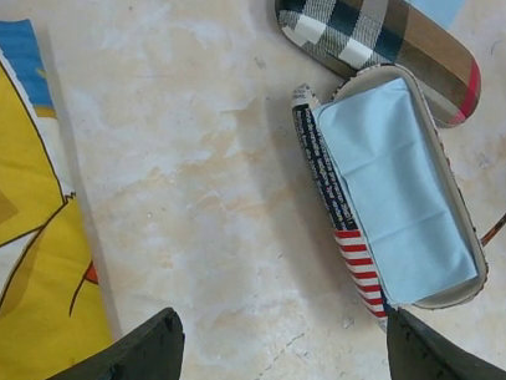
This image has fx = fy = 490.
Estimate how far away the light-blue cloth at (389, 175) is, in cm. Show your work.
Actual span ~ 13.5 cm
Edge pixels: (358, 94), (435, 293)
Span in pixels = sqrt((435 - 358)**2 + (293 - 94)**2) = 213 px
Depth = focal length * actual span / span in pixels = 490 * 13.5 / 213 = 31.1 cm
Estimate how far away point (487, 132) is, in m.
0.379
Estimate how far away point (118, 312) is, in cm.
26.6
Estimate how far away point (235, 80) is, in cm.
30.5
